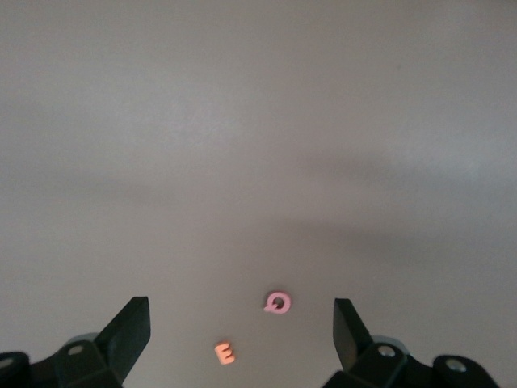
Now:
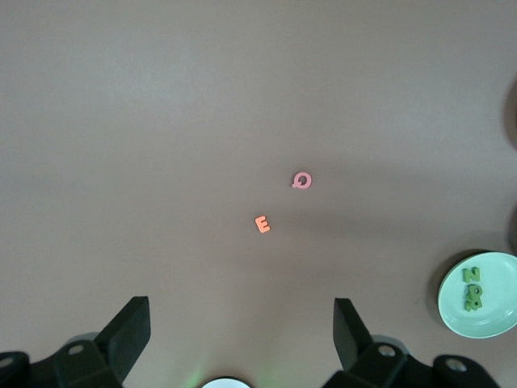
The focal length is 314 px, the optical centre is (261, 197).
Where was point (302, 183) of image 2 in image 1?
[278, 307]
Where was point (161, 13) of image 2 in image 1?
[102, 85]
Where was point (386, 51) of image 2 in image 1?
[398, 143]
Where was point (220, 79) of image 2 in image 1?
[174, 169]
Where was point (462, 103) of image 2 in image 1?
[506, 216]
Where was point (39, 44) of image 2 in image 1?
out of view
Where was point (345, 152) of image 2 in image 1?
[338, 270]
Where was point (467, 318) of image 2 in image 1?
out of view
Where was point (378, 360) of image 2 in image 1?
on the gripper
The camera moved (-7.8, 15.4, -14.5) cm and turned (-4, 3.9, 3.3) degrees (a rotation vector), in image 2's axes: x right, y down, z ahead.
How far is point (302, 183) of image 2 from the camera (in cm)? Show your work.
Same point in image 1: (278, 307)
Lens distortion: small
Without the rotation = (278, 307) rotated by (4, -3.9, -3.3) degrees = (262, 282)
Disparity in y = 282 − 183 = 99 px
Pixels from centre = 282 − 197 = 85 px
Depth = (focal length × move down − pixels from centre × move ahead) ÷ disparity = (314 × 15.4 − 85 × (-14.5)) ÷ 99 = (4835.6 − (-1232.5)) ÷ 99 = 6068.1 ÷ 99 = 61.3 cm
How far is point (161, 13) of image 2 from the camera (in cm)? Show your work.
Same point in image 1: (102, 85)
Lens distortion: small
Without the rotation = (102, 85) rotated by (4, -3.9, -3.3) degrees = (62, 65)
Disparity in x = 62 − 161 = -99 px
Pixels from centre = 62 − 261 = -199 px
Depth = (focal length × move right − pixels from centre × move ahead) ÷ disparity = (314 × (-7.8) − (-199) × (-14.5)) ÷ (-99) = (-2449.2 − 2885.5) ÷ (-99) = -5334.7 ÷ (-99) = 53.9 cm
